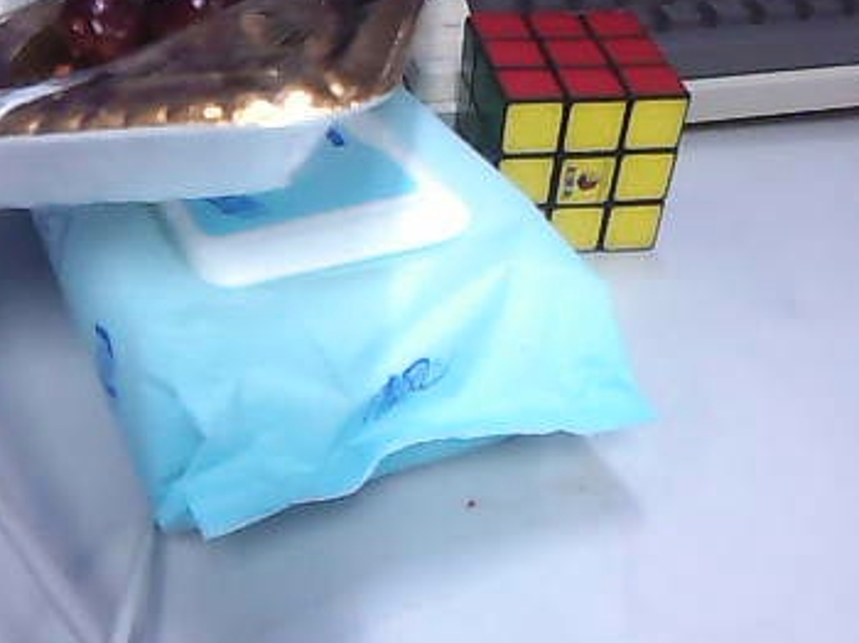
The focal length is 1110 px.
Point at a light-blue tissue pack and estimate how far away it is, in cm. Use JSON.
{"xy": [278, 393], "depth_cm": 24.0}
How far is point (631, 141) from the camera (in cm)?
32.7
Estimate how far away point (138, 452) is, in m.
0.24
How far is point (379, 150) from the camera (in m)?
0.30
